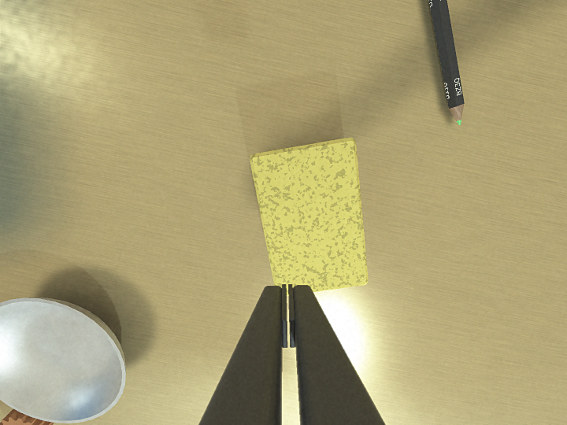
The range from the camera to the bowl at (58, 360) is twenty-three centimetres.
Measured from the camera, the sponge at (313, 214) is sixteen centimetres away.
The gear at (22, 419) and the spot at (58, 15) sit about thirty-four centimetres from each other.
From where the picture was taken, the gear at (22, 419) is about twenty-three centimetres away.
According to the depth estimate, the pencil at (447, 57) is sixteen centimetres from the camera.
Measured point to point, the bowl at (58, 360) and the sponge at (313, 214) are twenty-seven centimetres apart.
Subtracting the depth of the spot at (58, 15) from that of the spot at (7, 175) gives three centimetres.
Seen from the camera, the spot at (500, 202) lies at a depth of nineteen centimetres.
